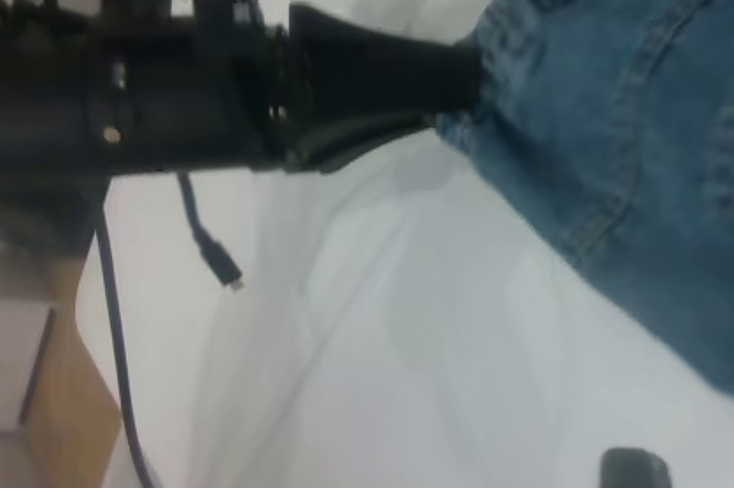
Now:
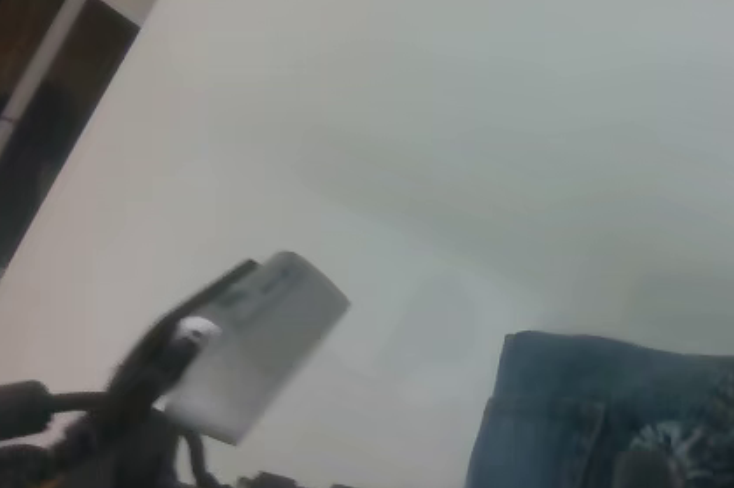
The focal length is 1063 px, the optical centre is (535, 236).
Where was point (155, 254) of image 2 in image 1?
out of view
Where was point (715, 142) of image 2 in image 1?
out of view
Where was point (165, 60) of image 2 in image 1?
out of view
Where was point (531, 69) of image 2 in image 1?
out of view
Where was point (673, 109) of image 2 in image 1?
out of view
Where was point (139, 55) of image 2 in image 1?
out of view
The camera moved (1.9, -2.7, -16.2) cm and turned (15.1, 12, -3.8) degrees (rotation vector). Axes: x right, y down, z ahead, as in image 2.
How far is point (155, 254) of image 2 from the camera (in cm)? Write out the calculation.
In image 1: out of view, so can't triangulate
Depth by eye ~ 71.5 cm
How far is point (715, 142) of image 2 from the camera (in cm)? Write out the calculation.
In image 1: out of view, so can't triangulate
Depth by eye ~ 49.6 cm
